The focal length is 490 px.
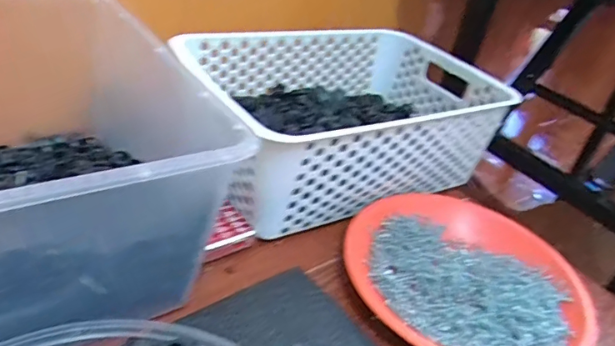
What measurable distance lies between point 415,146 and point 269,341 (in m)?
0.213

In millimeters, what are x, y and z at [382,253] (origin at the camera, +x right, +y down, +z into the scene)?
(63, 68, 415)

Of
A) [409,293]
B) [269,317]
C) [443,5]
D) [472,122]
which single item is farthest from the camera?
[443,5]

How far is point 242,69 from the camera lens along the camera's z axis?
0.523 meters

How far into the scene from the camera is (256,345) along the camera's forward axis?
0.328 m

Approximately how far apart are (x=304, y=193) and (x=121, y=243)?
0.162 m

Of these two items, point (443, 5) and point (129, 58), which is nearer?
point (129, 58)

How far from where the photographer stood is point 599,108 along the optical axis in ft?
5.091

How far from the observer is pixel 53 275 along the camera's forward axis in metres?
0.258

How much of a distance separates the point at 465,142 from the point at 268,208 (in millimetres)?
210

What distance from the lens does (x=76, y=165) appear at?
434mm

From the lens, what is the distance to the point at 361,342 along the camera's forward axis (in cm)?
34.3

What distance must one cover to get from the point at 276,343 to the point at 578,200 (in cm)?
49.5

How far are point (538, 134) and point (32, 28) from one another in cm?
151.9

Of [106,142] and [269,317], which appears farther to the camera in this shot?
[106,142]

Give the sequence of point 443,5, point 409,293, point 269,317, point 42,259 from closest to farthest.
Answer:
point 42,259
point 269,317
point 409,293
point 443,5

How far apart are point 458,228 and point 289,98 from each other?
0.726 feet

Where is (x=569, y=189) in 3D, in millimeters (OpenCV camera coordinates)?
(338, 21, 638)

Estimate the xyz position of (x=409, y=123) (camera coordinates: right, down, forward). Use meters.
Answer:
(0.085, -0.041, 0.412)

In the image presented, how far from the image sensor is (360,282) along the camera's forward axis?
372mm

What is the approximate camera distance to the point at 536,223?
1006mm

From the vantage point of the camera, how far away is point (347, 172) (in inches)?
16.08

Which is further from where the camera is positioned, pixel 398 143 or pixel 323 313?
pixel 398 143
